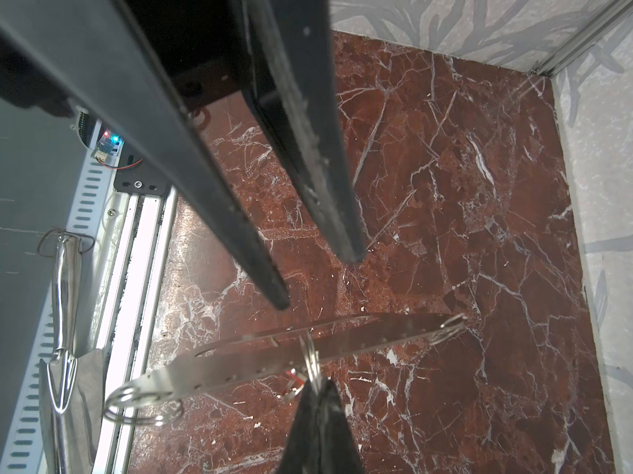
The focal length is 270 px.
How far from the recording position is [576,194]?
530mm

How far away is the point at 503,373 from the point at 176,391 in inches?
19.70

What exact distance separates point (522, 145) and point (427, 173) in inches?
8.78

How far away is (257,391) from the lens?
0.358 m

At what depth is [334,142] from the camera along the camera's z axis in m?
0.059

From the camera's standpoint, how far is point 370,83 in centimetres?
50.1

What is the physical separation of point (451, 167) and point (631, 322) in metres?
0.379

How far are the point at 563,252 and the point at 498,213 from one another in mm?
138

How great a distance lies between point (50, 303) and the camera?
1.114ft

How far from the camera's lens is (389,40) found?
0.594m

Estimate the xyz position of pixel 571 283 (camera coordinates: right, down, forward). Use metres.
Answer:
(0.455, 0.077, 0.476)

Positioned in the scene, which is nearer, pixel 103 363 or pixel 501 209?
pixel 103 363

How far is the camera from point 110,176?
0.386 meters

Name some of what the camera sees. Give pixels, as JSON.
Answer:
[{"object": "shiny split ring", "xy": [143, 404]}, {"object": "keyring", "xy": [311, 360]}, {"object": "keys", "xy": [225, 371]}]

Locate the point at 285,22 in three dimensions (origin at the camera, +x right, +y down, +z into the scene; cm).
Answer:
(-0.6, -3.8, 5.1)

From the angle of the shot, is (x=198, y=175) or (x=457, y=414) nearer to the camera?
(x=198, y=175)

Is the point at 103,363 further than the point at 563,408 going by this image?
No

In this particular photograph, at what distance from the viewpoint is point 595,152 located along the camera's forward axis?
1.711 feet
